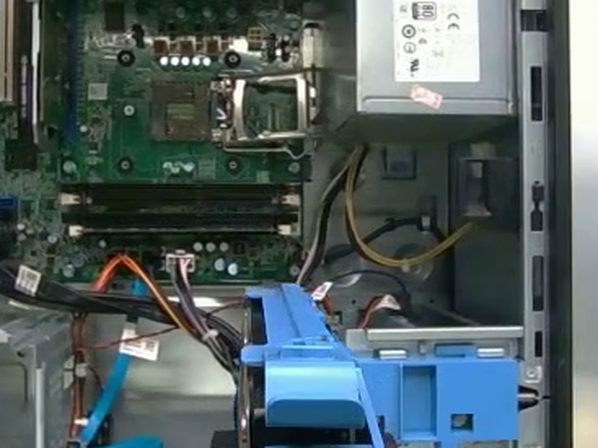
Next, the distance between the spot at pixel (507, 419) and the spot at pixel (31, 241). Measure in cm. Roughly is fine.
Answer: 32 cm
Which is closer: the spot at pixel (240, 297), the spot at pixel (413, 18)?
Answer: the spot at pixel (413, 18)
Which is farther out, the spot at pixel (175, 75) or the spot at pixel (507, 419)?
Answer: the spot at pixel (175, 75)
